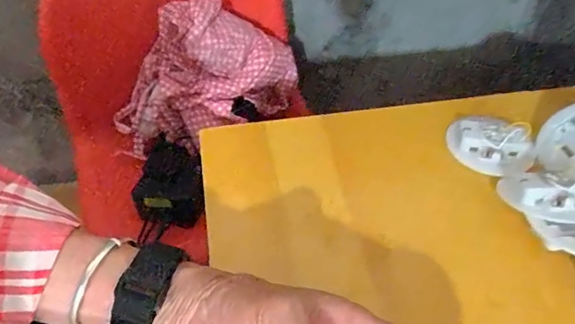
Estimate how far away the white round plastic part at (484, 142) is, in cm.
36.8
